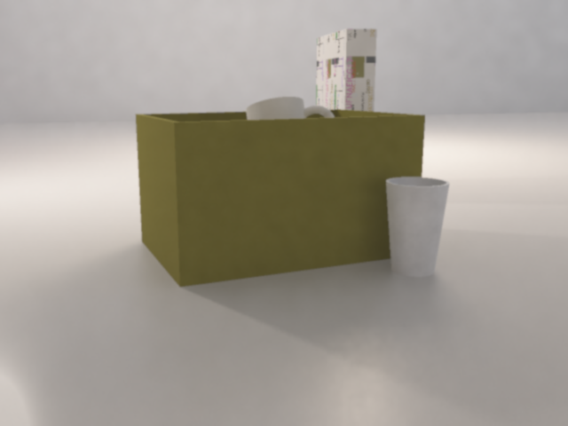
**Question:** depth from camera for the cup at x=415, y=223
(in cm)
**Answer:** Roughly 63.1 cm from the viewpoint.

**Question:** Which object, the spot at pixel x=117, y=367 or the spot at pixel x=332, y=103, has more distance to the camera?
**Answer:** The farther one is the spot at pixel x=332, y=103.

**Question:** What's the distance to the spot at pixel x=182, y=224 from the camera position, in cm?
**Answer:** I'd say 59.7 cm.

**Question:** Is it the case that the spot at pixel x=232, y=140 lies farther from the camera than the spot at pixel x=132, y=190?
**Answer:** No

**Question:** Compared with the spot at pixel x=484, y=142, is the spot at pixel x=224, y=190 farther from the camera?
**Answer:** No

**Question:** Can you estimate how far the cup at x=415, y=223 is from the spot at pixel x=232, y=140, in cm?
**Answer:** Around 21.3 cm, point to point.

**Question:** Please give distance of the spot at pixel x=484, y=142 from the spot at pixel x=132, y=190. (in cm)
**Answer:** Roughly 142.9 cm in a straight line.

